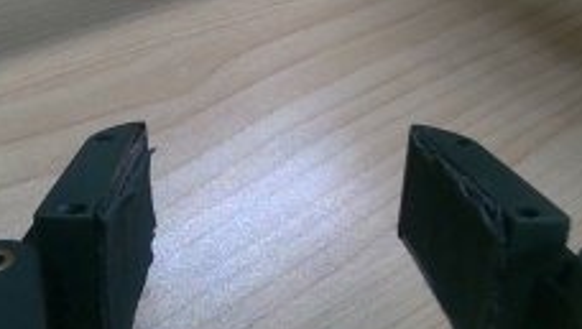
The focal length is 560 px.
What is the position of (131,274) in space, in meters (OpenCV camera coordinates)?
(-0.025, 0.017, 0.086)

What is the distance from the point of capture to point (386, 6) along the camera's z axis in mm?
206

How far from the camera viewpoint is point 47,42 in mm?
158

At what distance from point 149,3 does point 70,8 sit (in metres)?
0.025

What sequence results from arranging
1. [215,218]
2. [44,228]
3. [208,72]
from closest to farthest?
[44,228]
[215,218]
[208,72]

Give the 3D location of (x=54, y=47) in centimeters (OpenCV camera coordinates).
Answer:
(-6.9, -3.5, 15.7)

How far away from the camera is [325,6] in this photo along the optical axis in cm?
19.8

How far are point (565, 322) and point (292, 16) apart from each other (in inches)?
5.51

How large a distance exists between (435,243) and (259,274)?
0.055 metres

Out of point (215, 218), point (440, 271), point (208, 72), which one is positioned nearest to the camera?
point (440, 271)

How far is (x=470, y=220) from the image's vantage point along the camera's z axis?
8.7cm

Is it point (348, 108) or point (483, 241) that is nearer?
point (483, 241)

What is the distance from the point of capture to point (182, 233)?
14.0cm

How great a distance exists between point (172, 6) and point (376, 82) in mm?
71

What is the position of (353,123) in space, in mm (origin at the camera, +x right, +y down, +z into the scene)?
(19, -13, 174)

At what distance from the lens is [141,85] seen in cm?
15.9

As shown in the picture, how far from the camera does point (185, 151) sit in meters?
0.152

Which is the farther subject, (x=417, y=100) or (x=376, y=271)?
(x=417, y=100)

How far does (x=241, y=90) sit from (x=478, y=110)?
0.266 feet

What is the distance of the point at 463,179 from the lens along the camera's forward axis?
0.090 m

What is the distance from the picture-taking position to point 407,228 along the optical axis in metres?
0.113

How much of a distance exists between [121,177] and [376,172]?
98 mm

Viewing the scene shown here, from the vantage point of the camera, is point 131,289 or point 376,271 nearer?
point 131,289
